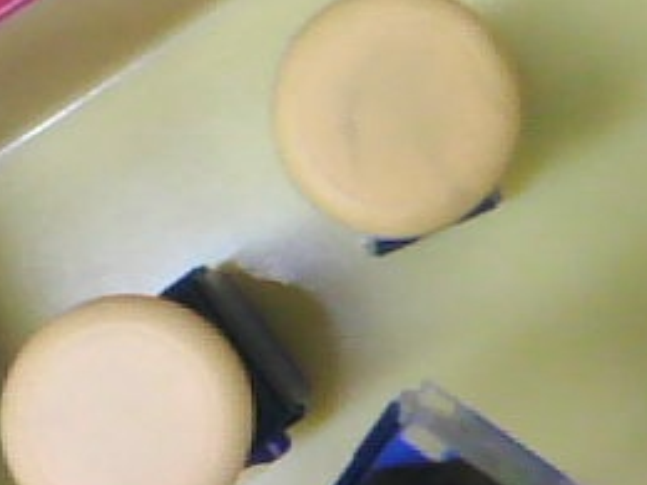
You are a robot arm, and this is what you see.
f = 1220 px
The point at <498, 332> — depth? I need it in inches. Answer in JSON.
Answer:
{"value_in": 10.3}
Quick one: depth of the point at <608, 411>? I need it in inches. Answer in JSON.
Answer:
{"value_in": 10.2}
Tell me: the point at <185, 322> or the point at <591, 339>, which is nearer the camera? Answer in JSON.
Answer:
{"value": "point at <185, 322>"}
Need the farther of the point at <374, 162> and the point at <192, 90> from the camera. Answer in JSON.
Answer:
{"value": "point at <192, 90>"}
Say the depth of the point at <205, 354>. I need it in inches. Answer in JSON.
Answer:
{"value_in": 7.5}
